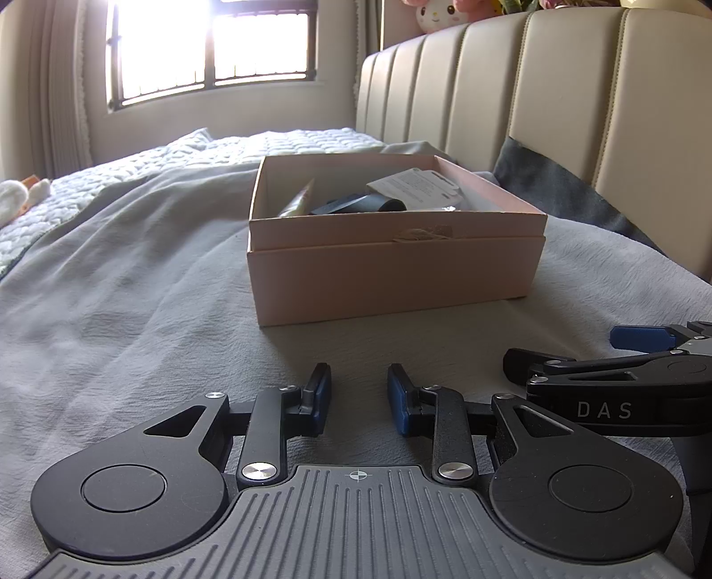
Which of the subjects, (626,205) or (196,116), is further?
(196,116)

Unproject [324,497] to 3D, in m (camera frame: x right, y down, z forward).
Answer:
(-0.006, 0.039, 0.055)

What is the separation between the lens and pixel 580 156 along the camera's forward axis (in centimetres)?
31.6

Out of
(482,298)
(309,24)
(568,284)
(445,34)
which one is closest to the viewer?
(482,298)

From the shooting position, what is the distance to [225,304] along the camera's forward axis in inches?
8.30

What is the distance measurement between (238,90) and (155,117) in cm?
56.6

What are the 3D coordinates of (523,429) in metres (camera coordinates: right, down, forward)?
(0.042, 0.034, 0.072)

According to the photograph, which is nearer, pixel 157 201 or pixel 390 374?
pixel 390 374

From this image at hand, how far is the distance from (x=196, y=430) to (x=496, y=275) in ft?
0.668

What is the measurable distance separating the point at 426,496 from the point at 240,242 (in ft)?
0.916

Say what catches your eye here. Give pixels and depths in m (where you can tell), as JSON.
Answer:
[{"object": "tan packet", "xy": [299, 202], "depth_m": 0.281}, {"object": "grey bedspread", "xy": [134, 290], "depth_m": 0.229}, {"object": "white carton", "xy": [419, 187], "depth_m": 0.304}, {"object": "dark cylinder", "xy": [382, 206]}]

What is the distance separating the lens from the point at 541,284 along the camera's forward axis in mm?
244

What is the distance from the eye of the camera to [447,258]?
0.198m

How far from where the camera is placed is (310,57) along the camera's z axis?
1717 mm

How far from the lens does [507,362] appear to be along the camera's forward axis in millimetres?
164

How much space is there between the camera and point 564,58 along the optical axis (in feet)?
0.955

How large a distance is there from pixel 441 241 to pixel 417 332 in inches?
2.19

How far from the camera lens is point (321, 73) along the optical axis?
1.746 metres
